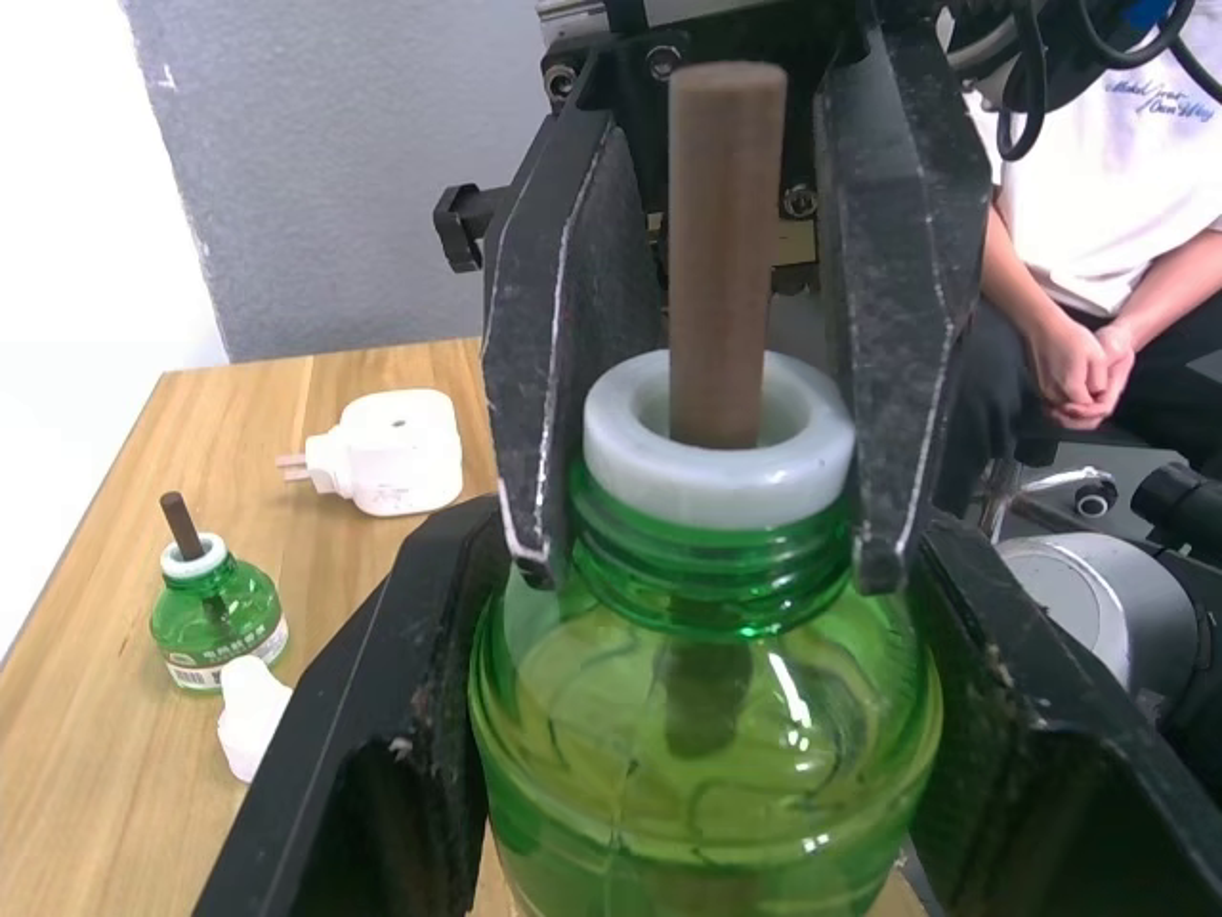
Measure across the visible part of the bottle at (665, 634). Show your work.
Physical size ~ 3.9 cm
Opposite edges: (478, 634), (915, 634)
Size in the image = 915 - 478 = 437 px
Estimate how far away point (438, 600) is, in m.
0.067
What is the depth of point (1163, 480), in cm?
48.0
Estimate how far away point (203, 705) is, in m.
0.264
